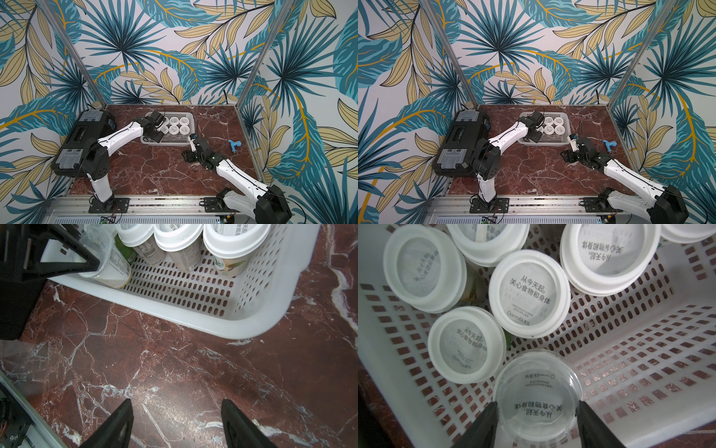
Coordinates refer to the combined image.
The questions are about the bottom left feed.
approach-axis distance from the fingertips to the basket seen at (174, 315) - 2 inches
